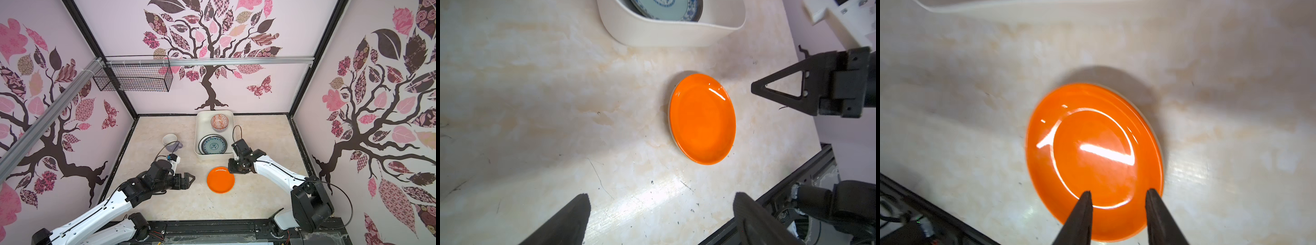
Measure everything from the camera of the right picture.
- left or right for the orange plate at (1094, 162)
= left
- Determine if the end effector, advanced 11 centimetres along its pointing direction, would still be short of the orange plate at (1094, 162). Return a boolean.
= false
